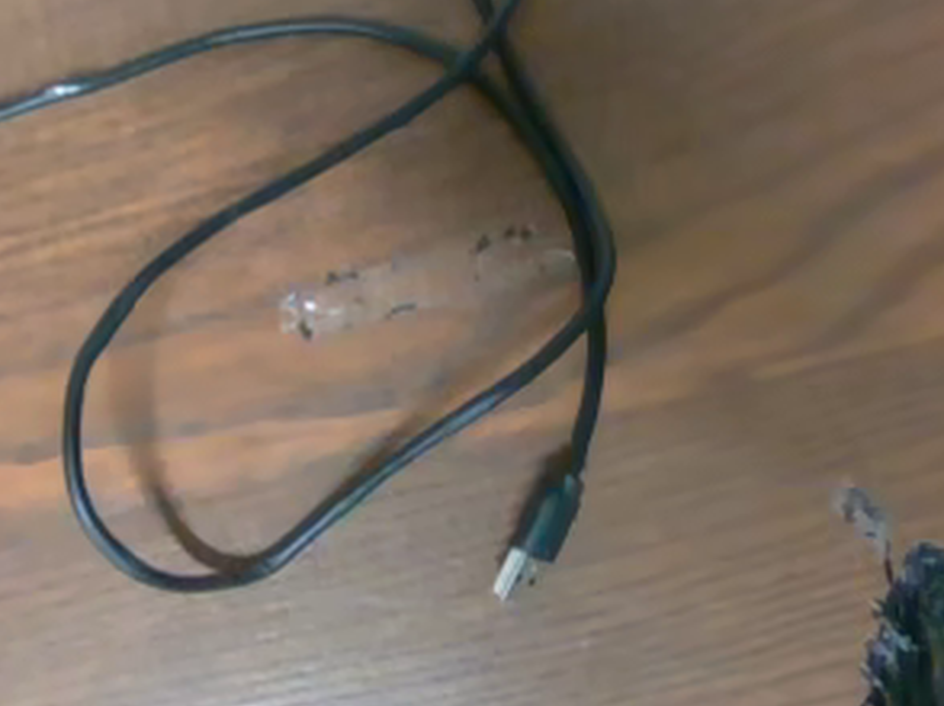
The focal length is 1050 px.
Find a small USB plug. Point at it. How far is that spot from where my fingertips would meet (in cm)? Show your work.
Where the fingertips would meet: pixel (328, 673), depth ~ 9.5 cm
Small USB plug: pixel (557, 499), depth ~ 26.6 cm
Forward = object depth - fingertip depth = 26.6 - 9.5 = 17.1 cm
Right of the fingertips ~ 5.8 cm
Down from the fingertips ~ 1.8 cm
Total distance = sqrt(forward**2 + right**2 + down**2) = sqrt(17.1**2 + 5.8**2 + 1.8**2) = 18.1 cm
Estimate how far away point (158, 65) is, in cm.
31.5
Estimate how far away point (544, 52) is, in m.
0.298
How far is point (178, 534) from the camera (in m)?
0.284
